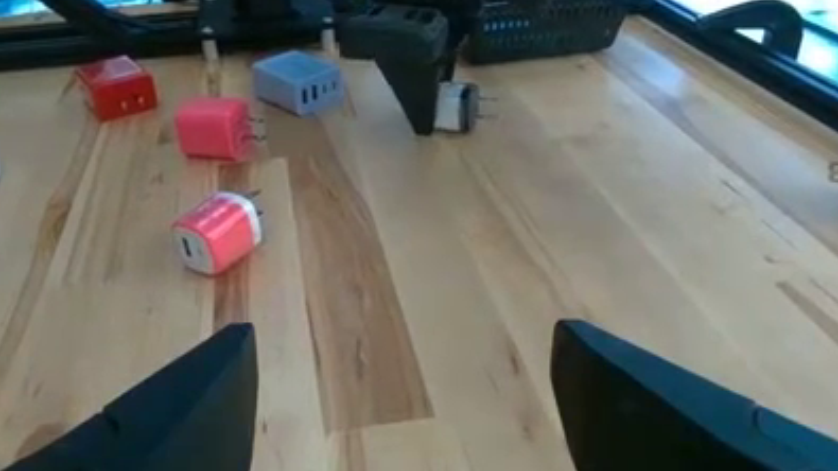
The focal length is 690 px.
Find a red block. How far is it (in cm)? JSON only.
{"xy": [119, 83], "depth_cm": 51.2}
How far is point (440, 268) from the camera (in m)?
0.35
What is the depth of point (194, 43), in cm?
63.0
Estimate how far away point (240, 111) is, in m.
0.45
